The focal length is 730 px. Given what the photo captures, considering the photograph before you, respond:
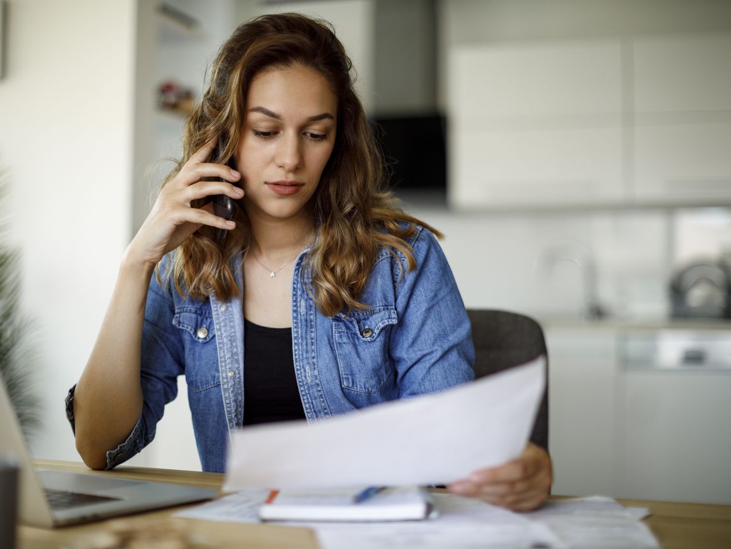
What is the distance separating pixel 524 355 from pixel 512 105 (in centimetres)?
254

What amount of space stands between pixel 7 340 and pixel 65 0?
4.50 feet

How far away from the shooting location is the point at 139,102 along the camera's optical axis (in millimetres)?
2867

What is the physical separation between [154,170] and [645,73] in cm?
242

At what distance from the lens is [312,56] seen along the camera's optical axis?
1.37m

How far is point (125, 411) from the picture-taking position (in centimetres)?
119

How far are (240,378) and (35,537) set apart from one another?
0.63 metres

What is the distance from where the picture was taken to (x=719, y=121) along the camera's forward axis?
3566 millimetres

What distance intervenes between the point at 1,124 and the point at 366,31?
76.8 inches

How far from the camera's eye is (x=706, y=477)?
10.6 feet

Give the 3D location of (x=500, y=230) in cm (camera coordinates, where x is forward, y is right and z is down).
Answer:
(409, 76, -25)

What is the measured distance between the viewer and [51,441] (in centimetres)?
291

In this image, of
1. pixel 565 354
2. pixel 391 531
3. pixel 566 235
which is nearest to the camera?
pixel 391 531

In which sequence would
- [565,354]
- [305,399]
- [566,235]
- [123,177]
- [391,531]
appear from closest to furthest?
[391,531]
[305,399]
[123,177]
[565,354]
[566,235]

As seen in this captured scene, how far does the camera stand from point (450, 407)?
662mm

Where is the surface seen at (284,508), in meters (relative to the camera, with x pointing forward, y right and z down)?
(0.76, -0.08, 0.24)

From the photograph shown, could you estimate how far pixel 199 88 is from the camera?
4.28m

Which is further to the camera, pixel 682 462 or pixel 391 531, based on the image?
pixel 682 462

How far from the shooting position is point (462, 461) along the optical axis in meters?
0.73

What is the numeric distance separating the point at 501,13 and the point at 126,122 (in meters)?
2.30

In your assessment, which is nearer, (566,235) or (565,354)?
(565,354)

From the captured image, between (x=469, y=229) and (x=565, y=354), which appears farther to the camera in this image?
(x=469, y=229)

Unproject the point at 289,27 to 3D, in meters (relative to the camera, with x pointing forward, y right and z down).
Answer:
(1.40, -0.15, -0.47)
